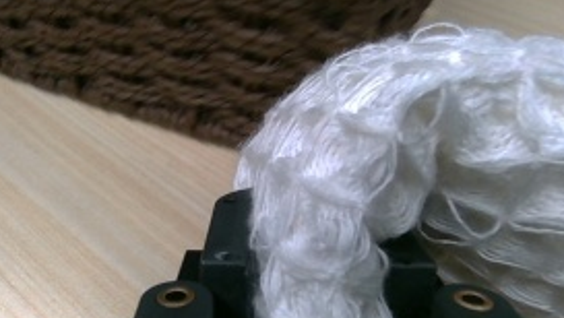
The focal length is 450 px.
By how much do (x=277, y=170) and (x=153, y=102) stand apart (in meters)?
0.10

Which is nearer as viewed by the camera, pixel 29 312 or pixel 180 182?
pixel 29 312

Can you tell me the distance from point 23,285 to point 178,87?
3.24 inches

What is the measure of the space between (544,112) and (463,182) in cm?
1.7

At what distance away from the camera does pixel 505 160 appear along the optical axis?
0.08m

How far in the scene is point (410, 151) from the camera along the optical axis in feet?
0.25

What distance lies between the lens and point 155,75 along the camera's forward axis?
15.8 centimetres

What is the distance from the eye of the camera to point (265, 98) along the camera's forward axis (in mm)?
150

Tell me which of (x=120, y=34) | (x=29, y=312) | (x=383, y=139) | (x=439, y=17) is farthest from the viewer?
(x=439, y=17)

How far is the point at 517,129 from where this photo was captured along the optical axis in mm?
76

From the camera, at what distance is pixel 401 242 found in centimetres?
8.1

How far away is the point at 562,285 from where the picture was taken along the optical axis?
0.272 ft

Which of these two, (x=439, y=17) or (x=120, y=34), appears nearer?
(x=120, y=34)

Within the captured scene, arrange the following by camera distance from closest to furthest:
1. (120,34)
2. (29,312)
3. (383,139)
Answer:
1. (383,139)
2. (29,312)
3. (120,34)

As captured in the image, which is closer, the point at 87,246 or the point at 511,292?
the point at 511,292

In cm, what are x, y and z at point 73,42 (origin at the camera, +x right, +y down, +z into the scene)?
(-7.6, -4.2, 16.0)

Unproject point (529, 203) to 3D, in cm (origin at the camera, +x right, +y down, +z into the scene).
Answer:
(4.2, 0.8, 7.9)

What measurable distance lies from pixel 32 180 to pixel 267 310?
0.12 metres

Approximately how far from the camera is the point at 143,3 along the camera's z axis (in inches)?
5.49

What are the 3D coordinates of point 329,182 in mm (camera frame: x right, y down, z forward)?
(7, 4, 72)

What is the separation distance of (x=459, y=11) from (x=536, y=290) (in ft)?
0.54

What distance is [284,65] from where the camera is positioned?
0.462ft
